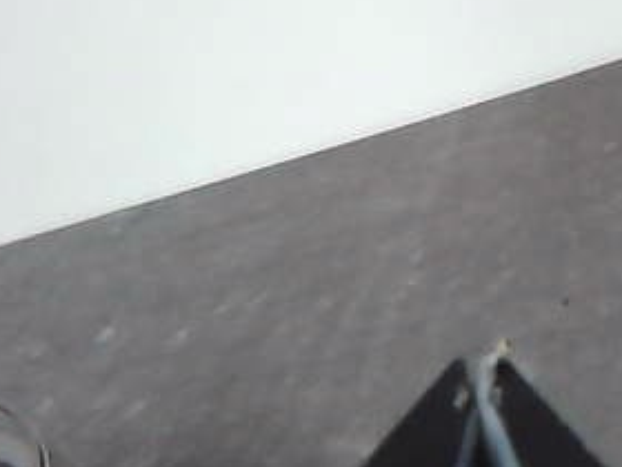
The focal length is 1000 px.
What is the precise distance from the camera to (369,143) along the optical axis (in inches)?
33.74

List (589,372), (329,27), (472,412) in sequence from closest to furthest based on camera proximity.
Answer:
1. (472,412)
2. (589,372)
3. (329,27)

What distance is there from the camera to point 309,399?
0.605m

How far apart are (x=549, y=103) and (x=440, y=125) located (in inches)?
3.92

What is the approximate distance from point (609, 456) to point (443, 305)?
180 mm

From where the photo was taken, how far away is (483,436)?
0.351 feet

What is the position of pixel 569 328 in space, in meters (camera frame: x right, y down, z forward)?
(0.142, 0.053, 0.540)

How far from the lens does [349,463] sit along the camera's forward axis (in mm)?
542

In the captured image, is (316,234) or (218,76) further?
(218,76)

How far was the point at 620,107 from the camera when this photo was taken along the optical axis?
704 mm

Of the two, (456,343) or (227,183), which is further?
(227,183)

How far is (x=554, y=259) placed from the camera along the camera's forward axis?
23.52 inches

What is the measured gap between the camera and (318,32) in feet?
2.733

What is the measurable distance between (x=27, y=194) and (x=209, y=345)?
0.379m

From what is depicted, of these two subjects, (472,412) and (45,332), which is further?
(45,332)

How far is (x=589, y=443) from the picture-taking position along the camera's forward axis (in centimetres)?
46.8

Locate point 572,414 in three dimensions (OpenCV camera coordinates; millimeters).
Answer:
(129, 91, 489)

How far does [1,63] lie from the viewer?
3.050 feet

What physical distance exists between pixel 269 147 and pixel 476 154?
229 mm

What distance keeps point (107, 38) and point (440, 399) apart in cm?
81.9

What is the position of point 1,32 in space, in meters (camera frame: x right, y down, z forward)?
(-0.261, -0.173, 0.911)

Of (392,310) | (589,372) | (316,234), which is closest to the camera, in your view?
(589,372)

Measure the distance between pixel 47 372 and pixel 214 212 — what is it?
0.623 ft
